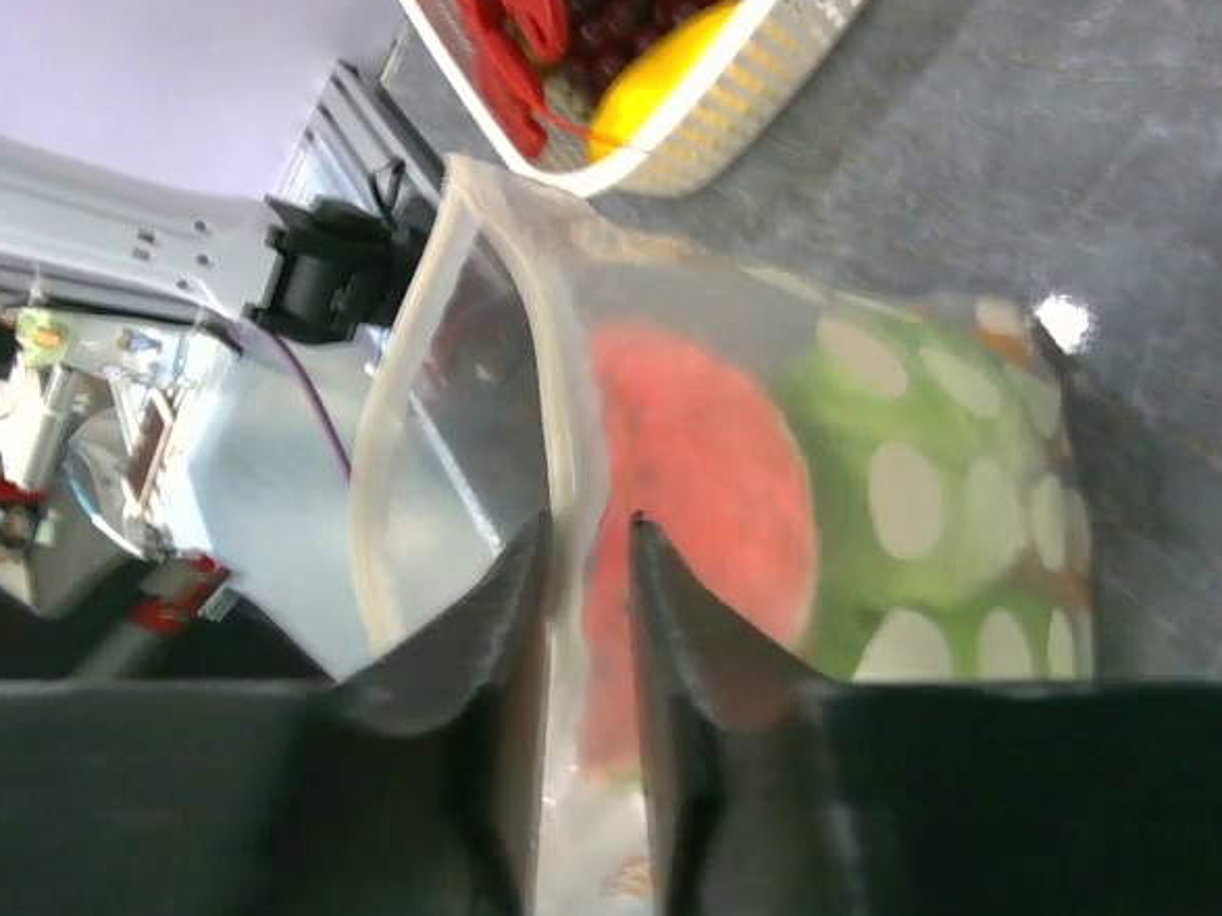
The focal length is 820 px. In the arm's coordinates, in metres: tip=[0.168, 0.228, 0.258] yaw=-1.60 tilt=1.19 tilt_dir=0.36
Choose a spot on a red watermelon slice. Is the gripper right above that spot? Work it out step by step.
Red watermelon slice: at (700, 486)
Going straight down, the gripper lands at: (595, 538)
Error right in the image ≈ -0.001 m
Error up in the image ≈ 0.012 m
Image right, in the arm's axes = (cos(yaw), sin(yaw)) = (cos(-1.60), sin(-1.60)) = (-0.029, -1.000)
Image up, in the arm's axes = (-sin(yaw), cos(yaw)) = (1.000, -0.029)
Move = error right × image right + error up × image up = -0.001 × (-0.029, -1.000) + 0.012 × (1.000, -0.029) = (0.012, 0.001) m
Target = tip + move = (0.168, 0.228) + (0.012, 0.001) = (0.180, 0.229) m
Length of the move = √(0.012² + 0.001²) = 0.012 m
Lined up (within 0.02 m)? 0.012 < 0.02, so yes
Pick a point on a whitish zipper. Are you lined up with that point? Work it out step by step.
Whitish zipper: at (565, 392)
Going straight down, the gripper lands at: (595, 538)
Error right in the image ≈ -0.004 m
Error up in the image ≈ 0.028 m
Image right, in the arm's axes = (cos(yaw), sin(yaw)) = (cos(-1.60), sin(-1.60)) = (-0.029, -1.000)
Image up, in the arm's axes = (-sin(yaw), cos(yaw)) = (1.000, -0.029)
Move = error right × image right + error up × image up = -0.004 × (-0.029, -1.000) + 0.028 × (1.000, -0.029) = (0.028, 0.003) m
Target = tip + move = (0.168, 0.228) + (0.028, 0.003) = (0.196, 0.231) m
Length of the move = √(0.028² + 0.003²) = 0.028 m
Lined up (within 0.02 m)? 0.028 ≥ 0.02, so no
